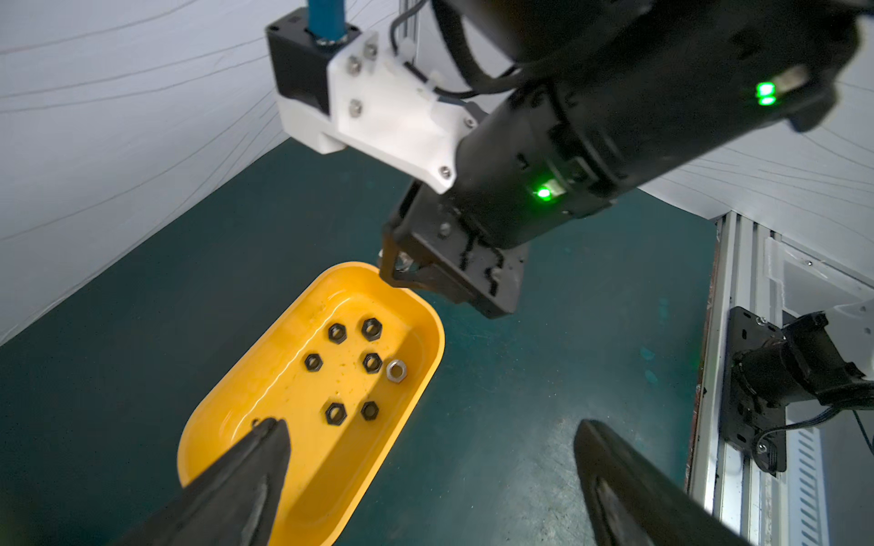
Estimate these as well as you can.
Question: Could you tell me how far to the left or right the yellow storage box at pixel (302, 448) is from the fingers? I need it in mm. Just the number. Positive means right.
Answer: -135

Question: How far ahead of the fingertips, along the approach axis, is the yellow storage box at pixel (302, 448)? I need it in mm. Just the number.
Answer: 141

